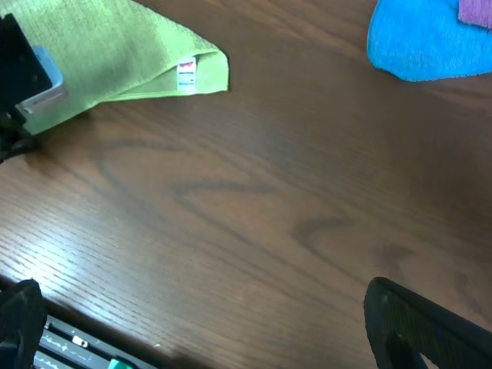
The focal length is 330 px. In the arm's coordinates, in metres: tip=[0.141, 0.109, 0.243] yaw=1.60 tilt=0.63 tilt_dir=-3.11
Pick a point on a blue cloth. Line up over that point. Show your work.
Blue cloth: at (425, 46)
Going straight down, the gripper lands at: (200, 266)
Offset right in the picture ≈ 0.257 m
Offset up in the picture ≈ 0.247 m
Picture right, in the arm's axes = (cos(yaw), sin(yaw)) = (cos(1.60), sin(1.60)) = (-0.029, 1.000)
Picture up, in the arm's axes = (-sin(yaw), cos(yaw)) = (-1.000, -0.029)
Move = offset right × picture right + offset up × picture up = 0.257 × (-0.029, 1.000) + 0.247 × (-1.000, -0.029) = (-0.254, 0.250) m
New position = tip + move = (0.141, 0.109) + (-0.254, 0.250) = (-0.113, 0.359) m
Distance to move = √((-0.254)² + 0.250²) = 0.356 m
Lined up already (within 0.02 m)? 0.356 ≥ 0.02, so no
